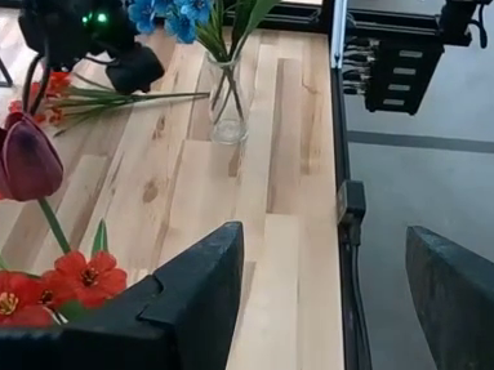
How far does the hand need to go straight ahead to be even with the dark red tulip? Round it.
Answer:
The dark red tulip is 10 centimetres ahead.
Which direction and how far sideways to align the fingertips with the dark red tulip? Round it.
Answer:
About 15 centimetres to the left, I think.
